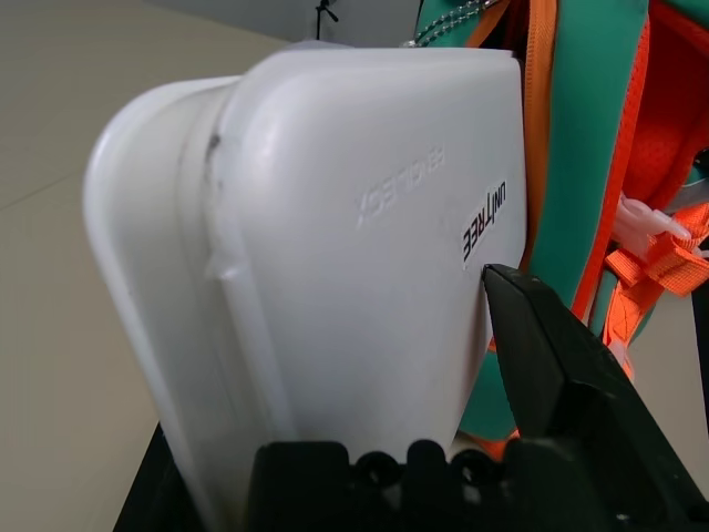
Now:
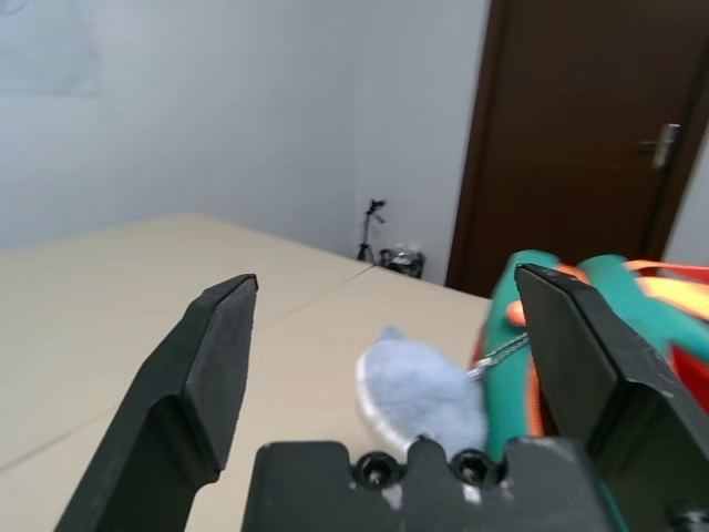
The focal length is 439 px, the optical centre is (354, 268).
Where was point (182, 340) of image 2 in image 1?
on the gripper
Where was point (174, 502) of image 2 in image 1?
on the gripper
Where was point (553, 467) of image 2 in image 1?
on the gripper
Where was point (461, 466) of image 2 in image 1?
on the gripper
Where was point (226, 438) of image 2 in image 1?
on the gripper
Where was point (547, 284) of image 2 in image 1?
on the gripper
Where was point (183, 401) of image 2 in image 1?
on the gripper
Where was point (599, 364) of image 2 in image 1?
on the gripper
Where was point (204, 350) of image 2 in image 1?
on the gripper
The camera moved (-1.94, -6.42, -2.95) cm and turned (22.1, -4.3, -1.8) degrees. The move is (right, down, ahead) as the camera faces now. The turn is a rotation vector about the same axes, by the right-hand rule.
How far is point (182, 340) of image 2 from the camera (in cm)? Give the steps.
Same point in image 1: it moves with the camera, so can't triangulate
Depth ≈ 9.9 cm
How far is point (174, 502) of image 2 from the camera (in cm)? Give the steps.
Same point in image 1: it moves with the camera, so can't triangulate
Depth ≈ 8.6 cm
